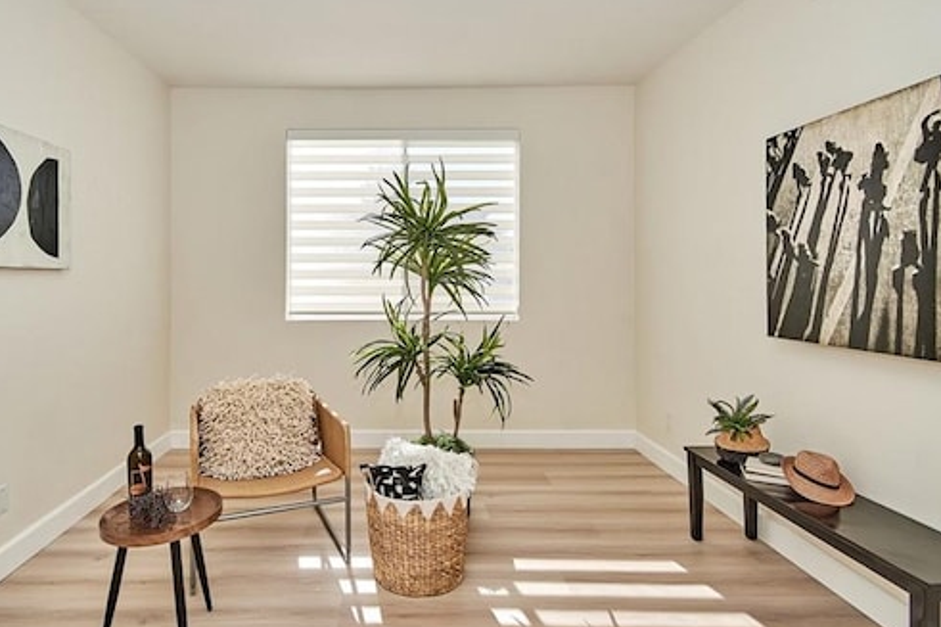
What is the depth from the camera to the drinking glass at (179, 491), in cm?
205.5
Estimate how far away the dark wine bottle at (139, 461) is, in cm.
208.0
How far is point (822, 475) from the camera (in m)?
2.127
